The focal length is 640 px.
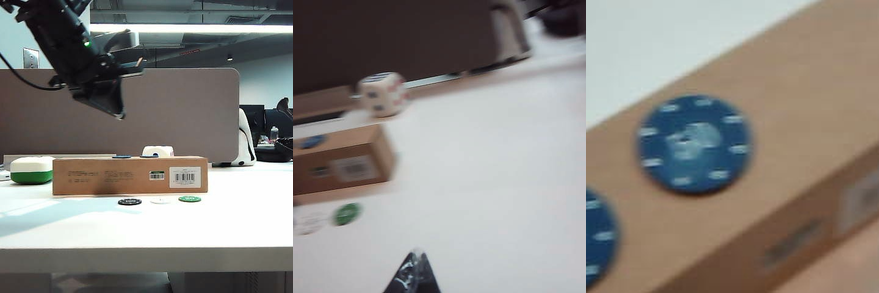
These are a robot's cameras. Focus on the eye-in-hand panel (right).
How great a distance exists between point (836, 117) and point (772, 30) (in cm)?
4.5

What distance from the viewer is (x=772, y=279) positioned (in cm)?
24.7

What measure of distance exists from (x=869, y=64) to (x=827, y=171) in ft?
0.157

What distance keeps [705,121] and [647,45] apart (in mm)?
123

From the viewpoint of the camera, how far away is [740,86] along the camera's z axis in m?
0.231

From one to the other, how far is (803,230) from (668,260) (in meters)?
0.057

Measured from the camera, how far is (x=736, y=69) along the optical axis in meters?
0.235

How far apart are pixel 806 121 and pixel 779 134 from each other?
1.1 centimetres

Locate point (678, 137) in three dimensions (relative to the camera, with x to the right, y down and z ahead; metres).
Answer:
(-0.018, -0.003, 0.217)

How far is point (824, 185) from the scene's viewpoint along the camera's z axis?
0.213m

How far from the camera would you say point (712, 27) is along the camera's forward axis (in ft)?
1.102

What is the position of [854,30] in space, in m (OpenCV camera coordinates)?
(0.046, -0.043, 0.243)

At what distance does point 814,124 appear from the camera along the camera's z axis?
0.221 meters

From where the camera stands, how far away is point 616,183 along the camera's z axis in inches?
8.30

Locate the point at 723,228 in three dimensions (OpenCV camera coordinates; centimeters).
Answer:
(-0.3, 2.6, 20.1)

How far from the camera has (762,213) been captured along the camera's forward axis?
8.02 inches

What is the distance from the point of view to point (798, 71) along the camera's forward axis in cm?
23.4

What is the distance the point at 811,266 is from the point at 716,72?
9.1cm
